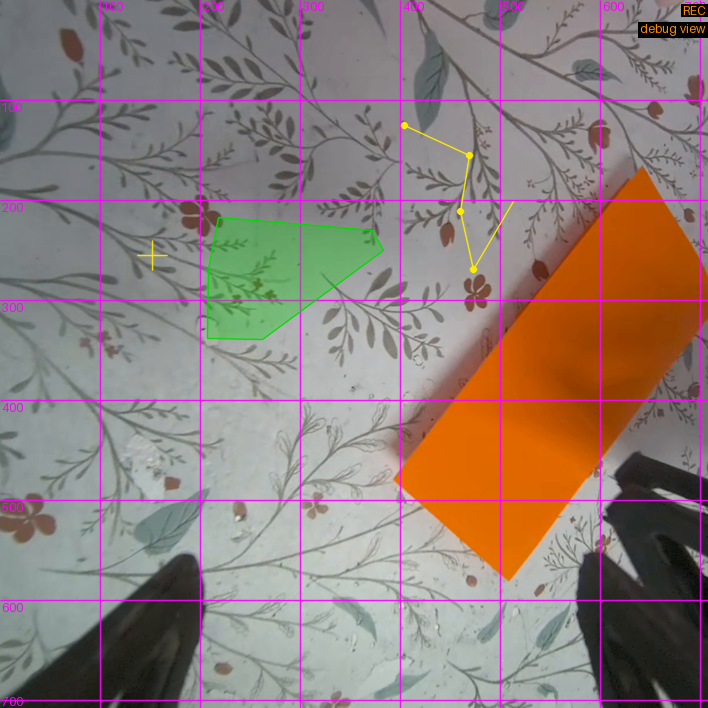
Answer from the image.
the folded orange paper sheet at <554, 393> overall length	20.8 centimetres
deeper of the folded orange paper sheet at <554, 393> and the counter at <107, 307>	The folded orange paper sheet
